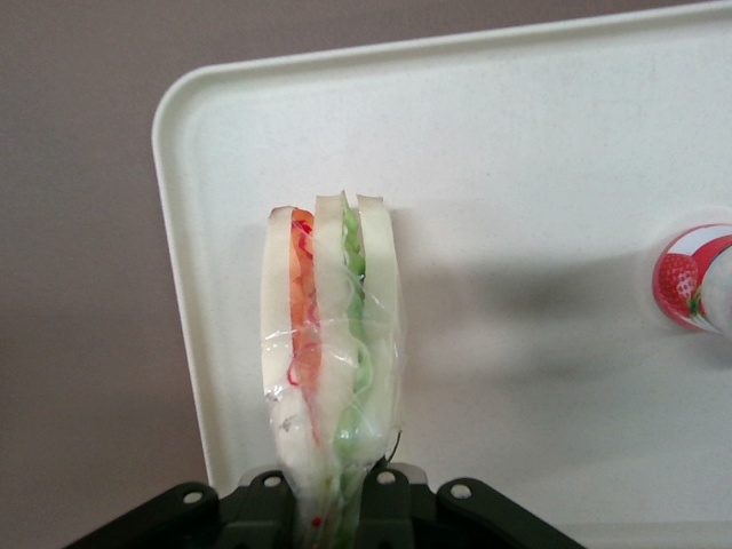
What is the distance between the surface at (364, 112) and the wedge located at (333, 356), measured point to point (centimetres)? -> Straight line: 13.1 centimetres.
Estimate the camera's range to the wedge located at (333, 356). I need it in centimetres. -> I'd estimate 12.8 centimetres.
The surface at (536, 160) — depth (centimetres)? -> 20.7 centimetres.
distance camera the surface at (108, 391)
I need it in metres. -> 0.249 metres or so.
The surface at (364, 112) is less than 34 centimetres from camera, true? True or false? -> True
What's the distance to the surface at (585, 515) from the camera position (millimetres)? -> About 235 millimetres.
